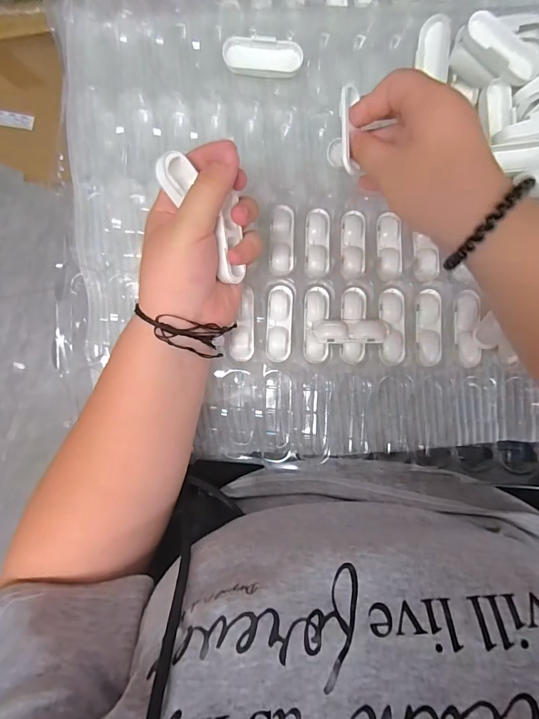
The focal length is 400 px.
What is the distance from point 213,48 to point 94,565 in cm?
42.2

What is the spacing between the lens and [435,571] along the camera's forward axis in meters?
0.20

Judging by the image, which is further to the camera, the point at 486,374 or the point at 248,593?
the point at 486,374

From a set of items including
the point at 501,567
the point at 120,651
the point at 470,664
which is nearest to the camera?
the point at 470,664

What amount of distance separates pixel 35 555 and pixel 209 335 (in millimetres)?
195

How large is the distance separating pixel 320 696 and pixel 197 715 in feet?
0.18

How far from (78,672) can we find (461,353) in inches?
12.87

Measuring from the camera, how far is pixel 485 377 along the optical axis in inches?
12.78

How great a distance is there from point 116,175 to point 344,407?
0.28m

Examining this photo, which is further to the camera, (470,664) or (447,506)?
(447,506)

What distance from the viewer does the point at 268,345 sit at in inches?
12.95

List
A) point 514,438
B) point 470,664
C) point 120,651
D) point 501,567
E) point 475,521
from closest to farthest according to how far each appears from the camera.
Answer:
point 470,664 → point 501,567 → point 120,651 → point 475,521 → point 514,438

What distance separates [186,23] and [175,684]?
18.13 inches

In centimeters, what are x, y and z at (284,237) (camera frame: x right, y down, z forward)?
(1.3, -10.4, 33.8)

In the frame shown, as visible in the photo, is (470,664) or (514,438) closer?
(470,664)

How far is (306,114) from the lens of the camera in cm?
35.1

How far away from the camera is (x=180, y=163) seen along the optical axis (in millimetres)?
255

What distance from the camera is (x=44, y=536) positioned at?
0.908 ft

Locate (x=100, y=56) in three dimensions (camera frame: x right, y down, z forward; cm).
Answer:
(-14.3, -25.6, 33.5)

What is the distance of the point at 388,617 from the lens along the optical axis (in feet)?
0.63

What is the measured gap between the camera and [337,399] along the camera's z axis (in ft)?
1.09

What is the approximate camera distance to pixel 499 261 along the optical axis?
0.25 meters

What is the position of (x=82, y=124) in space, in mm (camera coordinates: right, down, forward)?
(-158, -198, 334)
